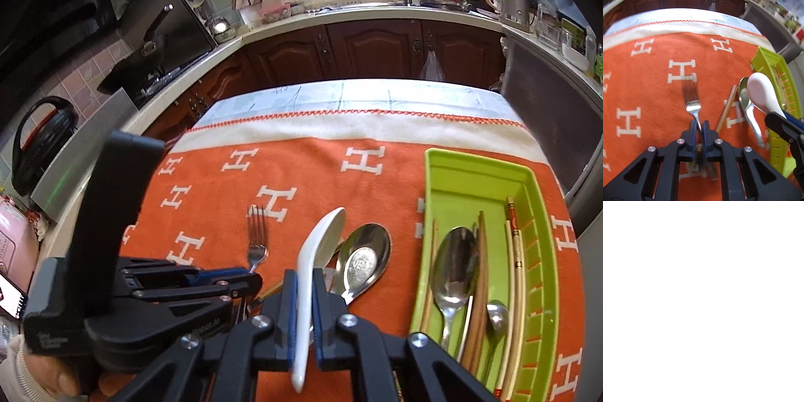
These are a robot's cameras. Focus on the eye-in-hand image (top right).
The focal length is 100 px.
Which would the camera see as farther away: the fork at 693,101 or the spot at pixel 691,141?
the fork at 693,101

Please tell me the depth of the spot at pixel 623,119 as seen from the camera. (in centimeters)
roughly 10.4 cm

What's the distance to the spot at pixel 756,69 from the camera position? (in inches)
roughly 7.2 in

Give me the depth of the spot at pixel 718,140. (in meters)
roughly 0.081 m

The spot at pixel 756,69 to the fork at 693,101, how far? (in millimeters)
roughly 159 mm

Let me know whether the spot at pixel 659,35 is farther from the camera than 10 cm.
yep

